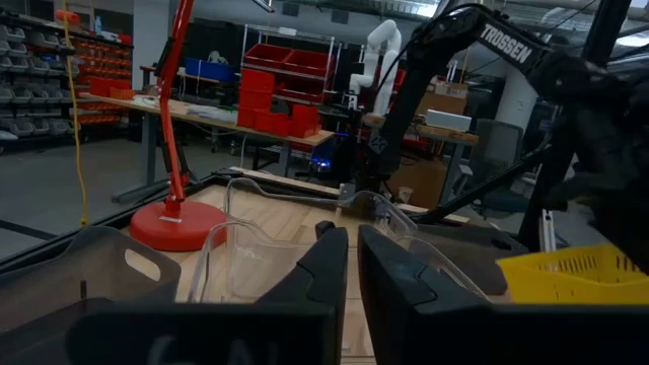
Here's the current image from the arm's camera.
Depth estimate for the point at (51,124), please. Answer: 371.7 centimeters
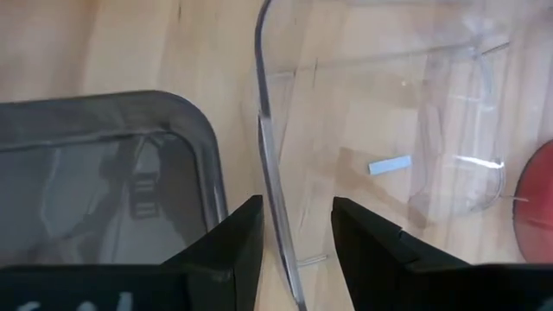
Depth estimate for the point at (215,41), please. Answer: 19.2 centimeters
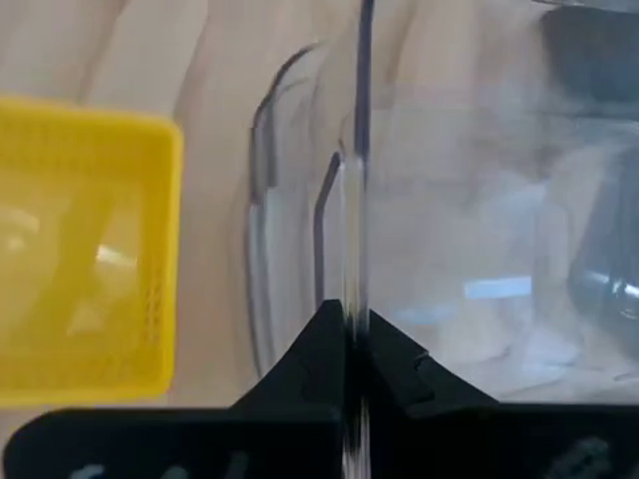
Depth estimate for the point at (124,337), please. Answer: 21.7 centimeters
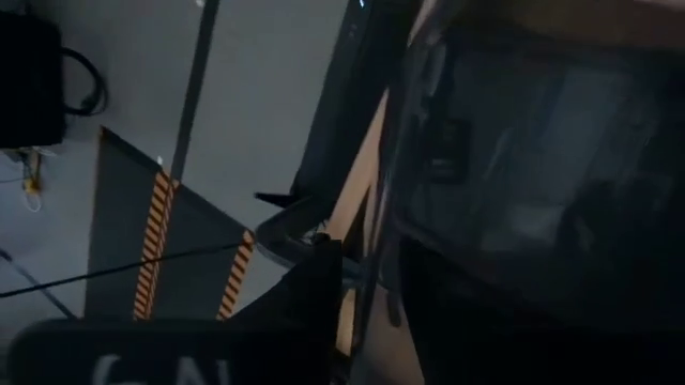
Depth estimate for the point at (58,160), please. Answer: 192.6 centimeters
